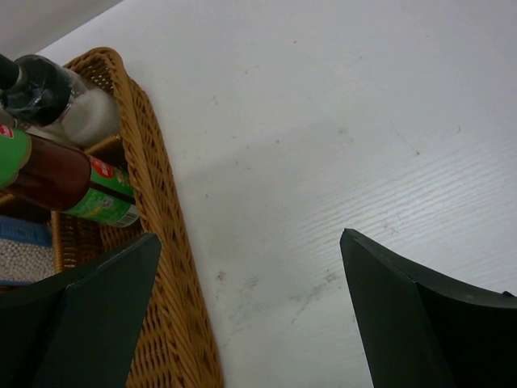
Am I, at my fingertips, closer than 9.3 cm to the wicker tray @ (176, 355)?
No.

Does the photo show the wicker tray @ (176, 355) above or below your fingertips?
Below.

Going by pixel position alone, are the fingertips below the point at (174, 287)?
No.

